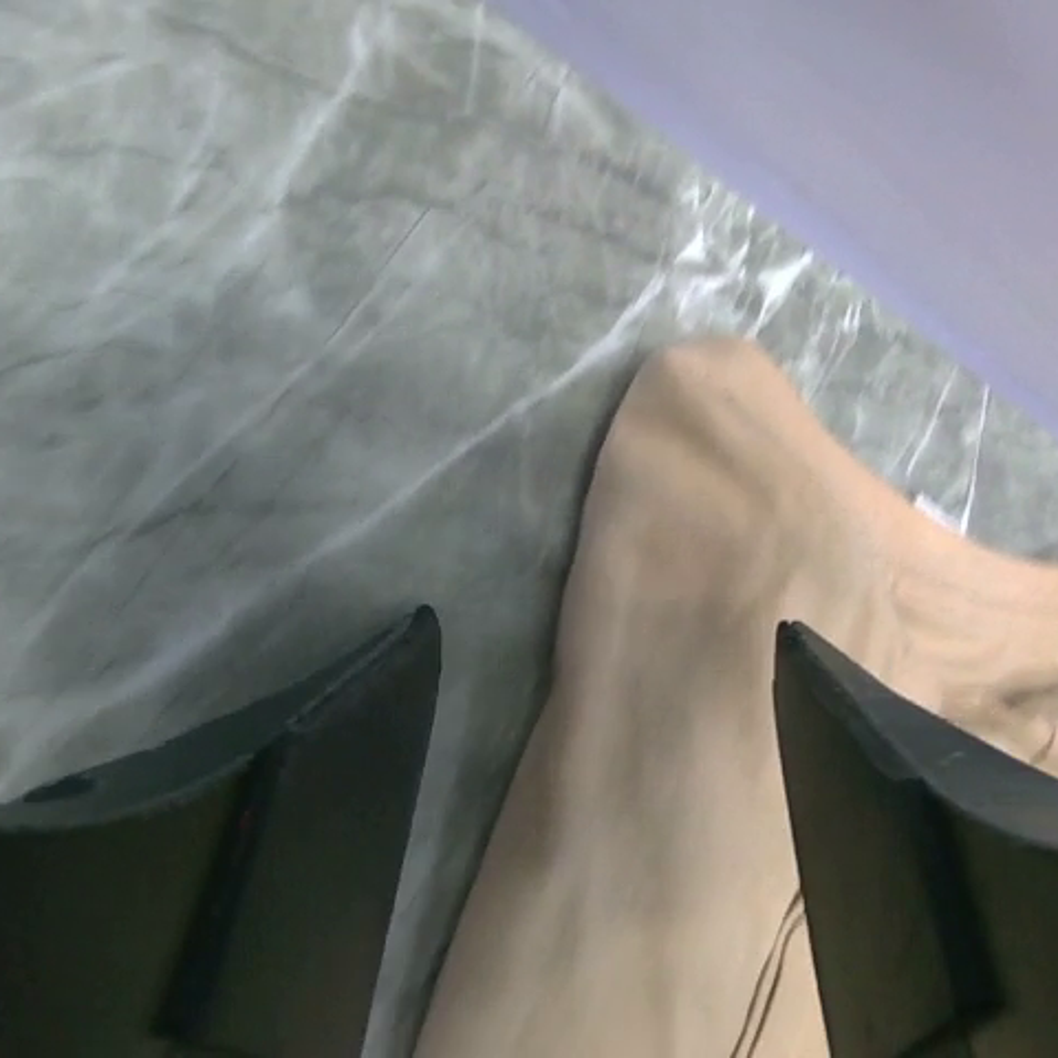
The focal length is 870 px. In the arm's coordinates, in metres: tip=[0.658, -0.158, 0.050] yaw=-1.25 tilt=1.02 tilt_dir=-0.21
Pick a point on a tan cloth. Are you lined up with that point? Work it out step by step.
Tan cloth: at (633, 920)
Going straight down, the gripper lands at: (529, 619)
Gap right in the image ≈ 0.028 m
Gap up in the image ≈ -0.070 m
Image right, in the arm's axes = (cos(yaw), sin(yaw)) = (cos(-1.25), sin(-1.25)) = (0.315, -0.949)
Image up, in the arm's axes = (-sin(yaw), cos(yaw)) = (0.949, 0.315)
Move = gap right × image right + gap up × image up = 0.028 × (0.315, -0.949) + (-0.070) × (0.949, 0.315) = (-0.058, -0.049) m
Goal = tip + move = (0.658, -0.158) + (-0.058, -0.049) = (0.600, -0.207) m
Distance to move = √((-0.058)² + (-0.049)²) = 0.076 m
Lined up (within 0.02 m)? 0.076 ≥ 0.02, so no
